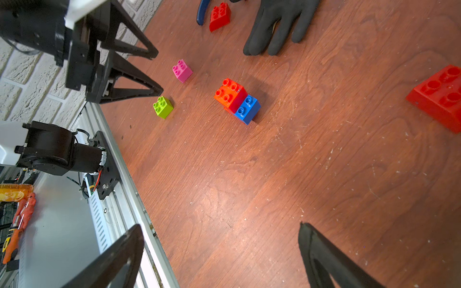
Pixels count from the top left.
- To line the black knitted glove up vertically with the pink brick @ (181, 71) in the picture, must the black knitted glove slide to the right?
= no
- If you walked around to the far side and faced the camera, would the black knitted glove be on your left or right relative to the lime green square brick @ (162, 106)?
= left
